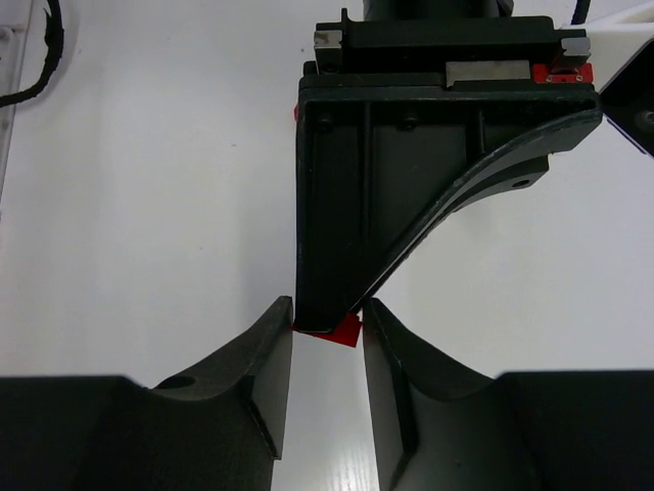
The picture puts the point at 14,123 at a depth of 37.9 centimeters.
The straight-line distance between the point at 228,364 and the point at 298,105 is 9.1 centimeters.
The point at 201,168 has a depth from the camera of 37.1 centimeters.
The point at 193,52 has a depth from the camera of 41.0 centimeters.
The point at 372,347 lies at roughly 12.0 centimeters from the camera.
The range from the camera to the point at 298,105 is 13.8 centimeters.
